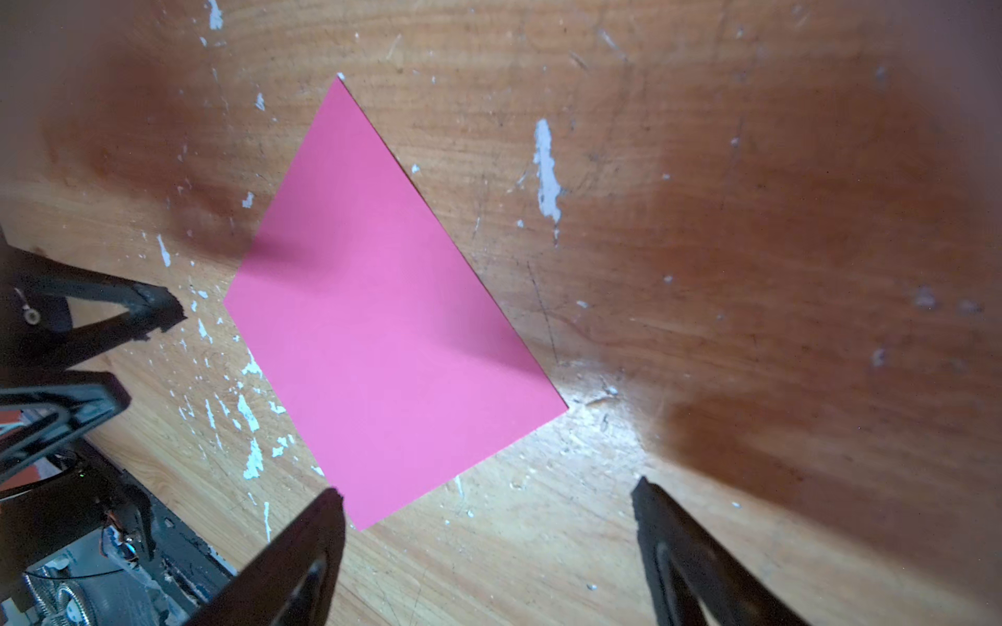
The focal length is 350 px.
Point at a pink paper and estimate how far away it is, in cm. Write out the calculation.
Position in the image: (405, 374)
Opposite edges: (277, 193), (463, 470)
Size in pixels = √((463 − 277)² + (470 − 193)²) = 334 px
True size ≈ 14.5 cm
Distance from the camera = focal length × true size ÷ size in pixels = 350 × 14.5 ÷ 334 = 15.2 cm
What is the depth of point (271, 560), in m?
0.07
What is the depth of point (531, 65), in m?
0.10
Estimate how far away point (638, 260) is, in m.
0.10
